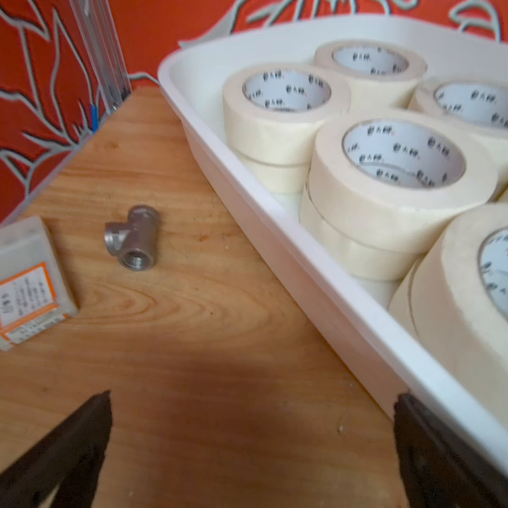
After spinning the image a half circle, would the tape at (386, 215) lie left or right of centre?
left

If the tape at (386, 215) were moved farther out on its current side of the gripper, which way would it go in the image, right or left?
right

